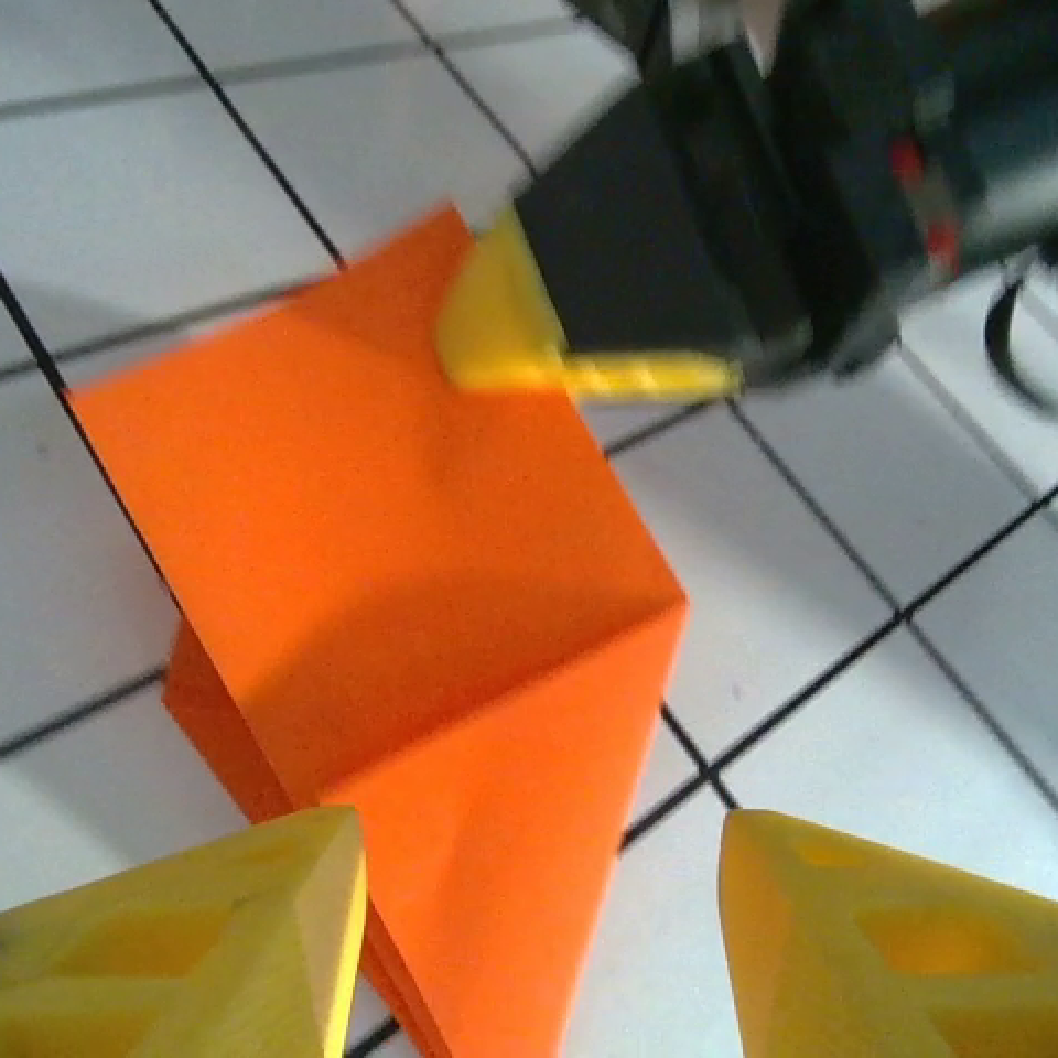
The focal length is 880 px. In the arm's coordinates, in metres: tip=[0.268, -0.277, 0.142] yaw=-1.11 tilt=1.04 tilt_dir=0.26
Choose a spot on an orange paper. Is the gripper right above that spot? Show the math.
Orange paper: at (426, 589)
Spot straight below the gripper: (378, 951)
Gap right in the picture ≈ -0.001 m
Gap up in the picture ≈ 0.068 m
Picture right, in the arm's axes = (cos(yaw), sin(yaw)) = (cos(-1.11), sin(-1.11)) = (0.445, -0.896)
Picture up, in the arm's axes = (-sin(yaw), cos(yaw)) = (0.896, 0.445)
Move = gap right × picture right + gap up × picture up = -0.001 × (0.445, -0.896) + 0.068 × (0.896, 0.445) = (0.060, 0.031) m
New position = tip + move = (0.268, -0.277) + (0.060, 0.031) = (0.328, -0.246) m
Distance to move = √(0.060² + 0.031²) = 0.068 m
Lined up (within 0.02 m)? 0.068 ≥ 0.02, so no
